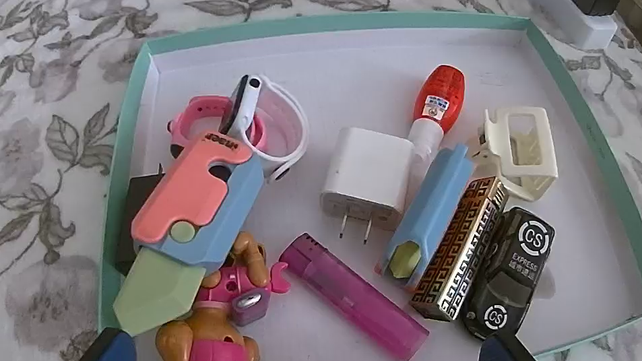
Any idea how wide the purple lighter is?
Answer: From the image, the width of the purple lighter is estimated at 0.020m.
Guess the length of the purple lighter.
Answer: In real life, the purple lighter is about 0.080m long.
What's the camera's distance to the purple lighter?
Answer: Judging by eye, the purple lighter is 0.200m from the camera.
